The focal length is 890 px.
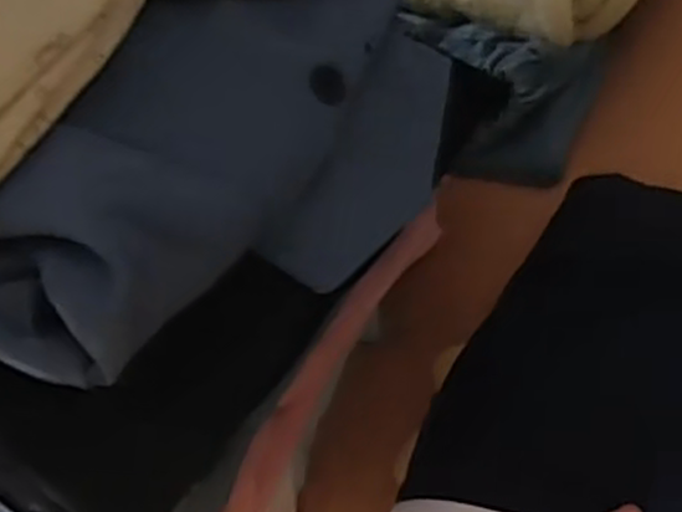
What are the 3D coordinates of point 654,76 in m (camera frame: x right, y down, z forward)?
(0.211, -0.123, 0.581)

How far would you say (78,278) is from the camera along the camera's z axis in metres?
0.267

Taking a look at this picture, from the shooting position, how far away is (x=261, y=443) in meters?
0.412

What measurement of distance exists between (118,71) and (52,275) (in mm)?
83

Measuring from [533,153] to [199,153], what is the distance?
29.3 centimetres

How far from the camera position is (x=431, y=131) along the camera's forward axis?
0.379 metres

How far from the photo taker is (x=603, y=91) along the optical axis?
57.7cm

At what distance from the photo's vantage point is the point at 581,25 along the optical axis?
0.561 meters

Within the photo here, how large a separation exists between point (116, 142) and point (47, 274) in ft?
0.172

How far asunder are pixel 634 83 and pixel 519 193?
0.121 metres

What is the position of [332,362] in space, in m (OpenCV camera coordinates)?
(-0.003, 0.055, 0.460)

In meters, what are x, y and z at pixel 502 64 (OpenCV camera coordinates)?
(0.096, -0.113, 0.525)

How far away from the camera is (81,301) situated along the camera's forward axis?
26.6 cm

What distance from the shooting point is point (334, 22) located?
1.223 ft

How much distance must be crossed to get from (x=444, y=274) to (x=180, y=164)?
0.248 metres

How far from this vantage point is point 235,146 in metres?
0.321

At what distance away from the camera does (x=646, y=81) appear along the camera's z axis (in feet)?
1.901
